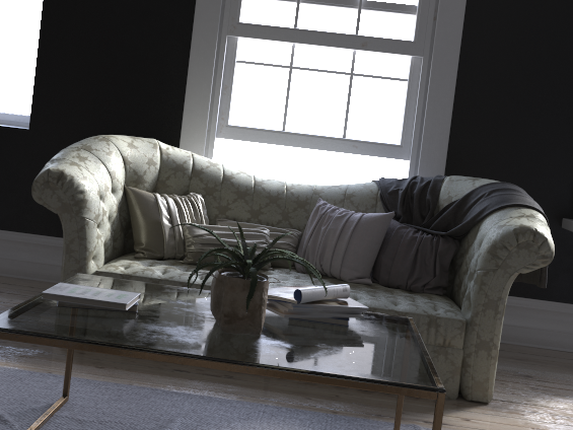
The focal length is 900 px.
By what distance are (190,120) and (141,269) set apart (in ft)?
5.42

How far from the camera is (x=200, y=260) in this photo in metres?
3.11

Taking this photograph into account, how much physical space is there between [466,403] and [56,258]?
320 cm

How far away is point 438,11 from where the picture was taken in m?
6.09

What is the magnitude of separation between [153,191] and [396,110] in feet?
5.94

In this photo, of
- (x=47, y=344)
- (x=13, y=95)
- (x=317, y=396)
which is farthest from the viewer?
(x=13, y=95)

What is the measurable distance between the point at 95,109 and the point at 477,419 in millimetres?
3480

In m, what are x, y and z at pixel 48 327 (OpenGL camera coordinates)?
(-0.76, -0.36, -2.88)

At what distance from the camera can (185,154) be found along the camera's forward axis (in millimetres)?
5778

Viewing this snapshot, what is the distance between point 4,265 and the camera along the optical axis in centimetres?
649

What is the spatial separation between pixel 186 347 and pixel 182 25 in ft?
12.9

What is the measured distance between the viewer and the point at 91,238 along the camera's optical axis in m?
4.84

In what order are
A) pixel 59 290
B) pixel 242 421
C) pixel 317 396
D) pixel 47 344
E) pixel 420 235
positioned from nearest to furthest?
pixel 47 344, pixel 59 290, pixel 242 421, pixel 317 396, pixel 420 235

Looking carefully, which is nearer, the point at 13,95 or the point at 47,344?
the point at 47,344

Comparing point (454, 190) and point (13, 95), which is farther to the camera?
point (13, 95)

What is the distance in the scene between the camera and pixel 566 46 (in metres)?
6.20

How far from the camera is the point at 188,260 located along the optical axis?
520cm

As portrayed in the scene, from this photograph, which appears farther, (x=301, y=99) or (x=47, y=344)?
(x=301, y=99)

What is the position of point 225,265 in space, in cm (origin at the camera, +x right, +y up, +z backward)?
(-21, -17, -308)

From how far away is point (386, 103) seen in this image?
6268mm

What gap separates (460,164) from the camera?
20.7ft

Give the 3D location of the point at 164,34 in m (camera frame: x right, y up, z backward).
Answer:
(-0.87, 1.28, -6.33)

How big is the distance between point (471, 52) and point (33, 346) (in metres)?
3.52
